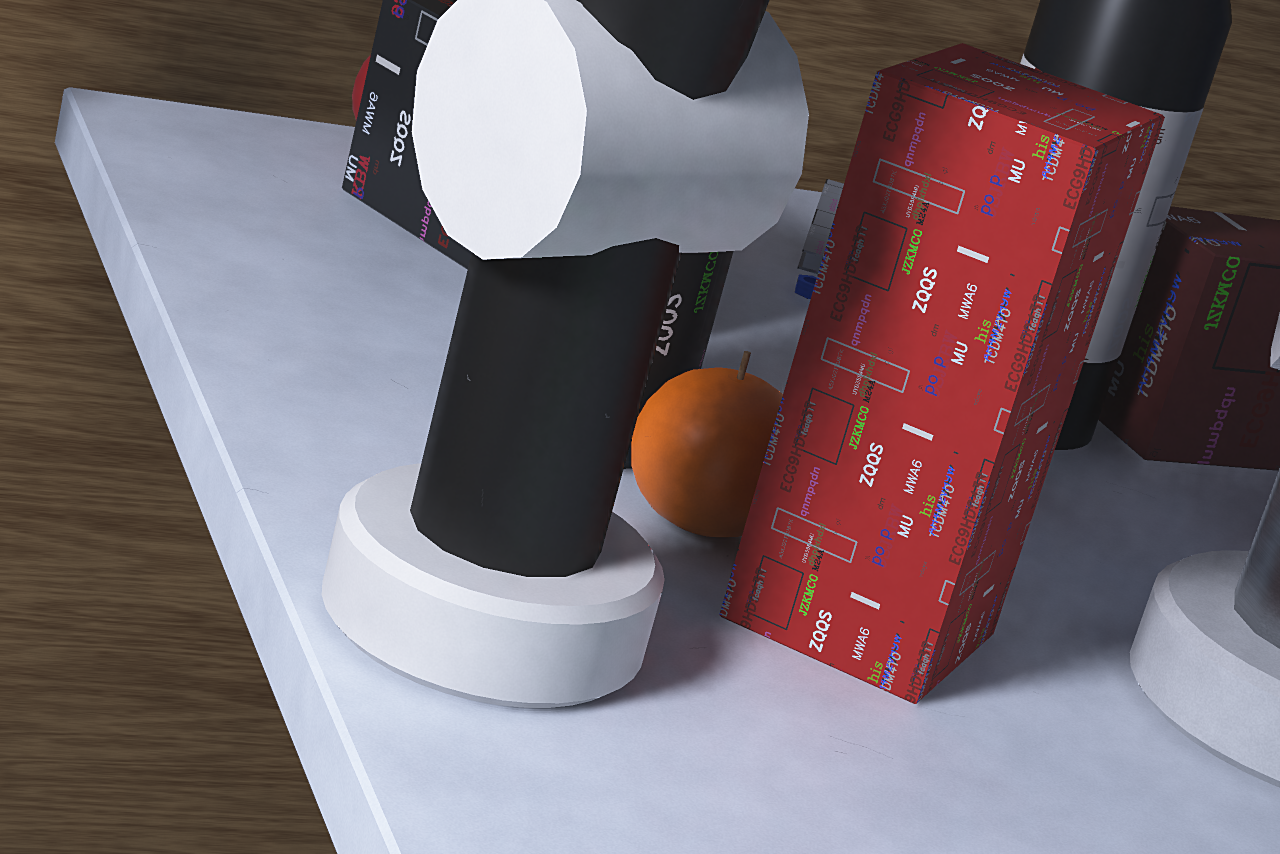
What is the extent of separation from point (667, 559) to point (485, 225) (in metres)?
0.204

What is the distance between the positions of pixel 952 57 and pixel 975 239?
75 millimetres

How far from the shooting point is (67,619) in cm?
176.3

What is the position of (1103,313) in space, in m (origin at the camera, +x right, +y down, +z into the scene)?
(0.189, -0.046, 1.128)

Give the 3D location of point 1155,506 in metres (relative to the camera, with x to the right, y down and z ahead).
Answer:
(0.209, 0.032, 1.118)

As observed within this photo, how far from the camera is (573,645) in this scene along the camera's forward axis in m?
0.819

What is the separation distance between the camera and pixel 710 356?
1.150 metres

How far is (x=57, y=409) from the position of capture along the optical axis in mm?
1698

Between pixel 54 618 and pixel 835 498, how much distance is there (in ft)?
3.210

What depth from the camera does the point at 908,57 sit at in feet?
5.842

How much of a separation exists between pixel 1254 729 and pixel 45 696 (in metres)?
1.060

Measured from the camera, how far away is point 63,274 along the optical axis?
1661 millimetres

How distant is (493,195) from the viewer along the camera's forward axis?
2.559ft

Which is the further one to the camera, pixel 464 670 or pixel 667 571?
pixel 667 571

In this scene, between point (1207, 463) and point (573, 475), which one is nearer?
point (573, 475)

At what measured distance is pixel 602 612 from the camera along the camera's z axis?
82.2 centimetres
